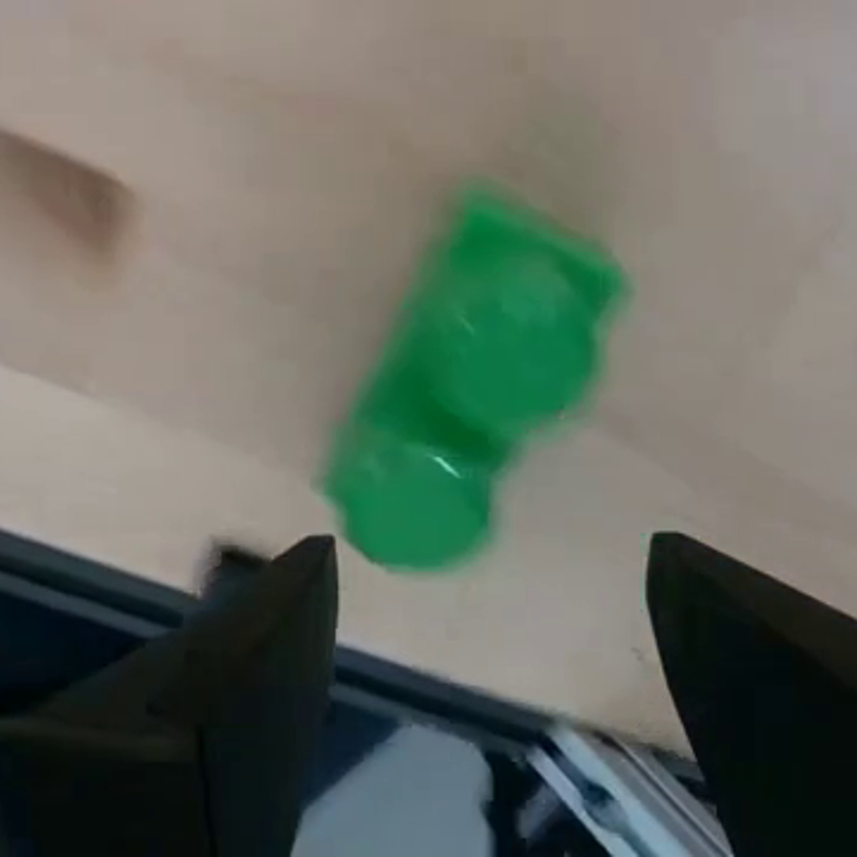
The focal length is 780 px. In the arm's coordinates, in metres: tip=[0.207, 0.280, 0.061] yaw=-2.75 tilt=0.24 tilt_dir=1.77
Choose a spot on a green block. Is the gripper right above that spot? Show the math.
Green block: at (493, 355)
Where the gripper would land: (487, 457)
Gap right in the picture ≈ -0.001 m
Gap up in the picture ≈ 0.020 m
Picture right, in the arm's axes = (cos(yaw), sin(yaw)) = (cos(-2.75), sin(-2.75)) = (-0.924, -0.382)
Picture up, in the arm's axes = (-sin(yaw), cos(yaw)) = (0.382, -0.924)
Move = gap right · picture right + gap up · picture up = -0.001 · (-0.924, -0.382) + 0.020 · (0.382, -0.924) = (0.009, -0.018) m
Target = tip + move = (0.207, 0.280) + (0.009, -0.018) = (0.216, 0.262) m
Distance to move = √(0.009² + (-0.018)²) = 0.02012 m
Lined up (within 0.02 m)? 0.02012 ≥ 0.02, so no
